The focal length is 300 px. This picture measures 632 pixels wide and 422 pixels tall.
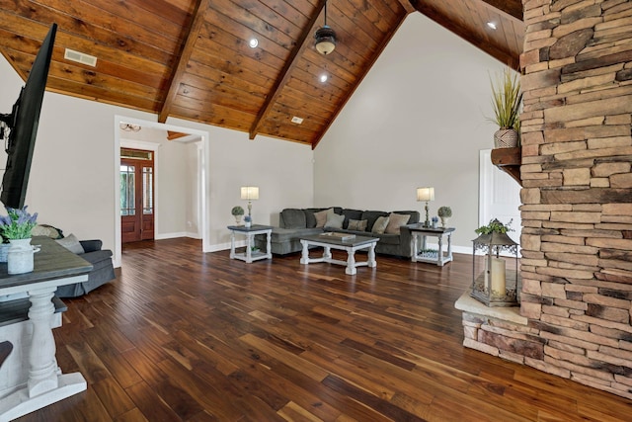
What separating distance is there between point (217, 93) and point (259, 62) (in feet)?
3.10

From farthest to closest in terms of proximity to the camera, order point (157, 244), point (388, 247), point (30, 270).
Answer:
point (157, 244)
point (388, 247)
point (30, 270)

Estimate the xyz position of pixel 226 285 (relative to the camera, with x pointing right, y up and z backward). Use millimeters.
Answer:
(-1165, -966, -3934)

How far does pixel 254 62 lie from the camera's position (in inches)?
213

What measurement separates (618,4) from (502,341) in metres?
2.21

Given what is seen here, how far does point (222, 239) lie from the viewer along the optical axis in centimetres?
644

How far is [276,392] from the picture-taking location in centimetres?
179

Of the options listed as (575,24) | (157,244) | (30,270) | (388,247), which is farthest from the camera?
(157,244)

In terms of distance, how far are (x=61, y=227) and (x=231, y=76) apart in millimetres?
3590

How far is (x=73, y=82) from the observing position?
433 cm

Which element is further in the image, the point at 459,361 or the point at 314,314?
the point at 314,314

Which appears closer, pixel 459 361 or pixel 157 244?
pixel 459 361

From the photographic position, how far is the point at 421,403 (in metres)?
1.69

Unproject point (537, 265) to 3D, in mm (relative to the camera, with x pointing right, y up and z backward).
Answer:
(1487, -364, -2023)

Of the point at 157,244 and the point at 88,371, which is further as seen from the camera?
the point at 157,244

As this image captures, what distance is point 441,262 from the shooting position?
496 cm

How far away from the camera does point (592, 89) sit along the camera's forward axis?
184 cm

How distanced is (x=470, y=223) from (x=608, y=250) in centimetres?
429

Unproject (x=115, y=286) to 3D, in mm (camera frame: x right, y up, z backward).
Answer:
(-2618, -978, -3930)

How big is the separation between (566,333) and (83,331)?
3662 mm

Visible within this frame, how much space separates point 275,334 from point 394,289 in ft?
5.90

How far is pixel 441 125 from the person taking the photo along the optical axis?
6133 mm

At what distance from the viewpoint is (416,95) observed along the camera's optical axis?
253 inches
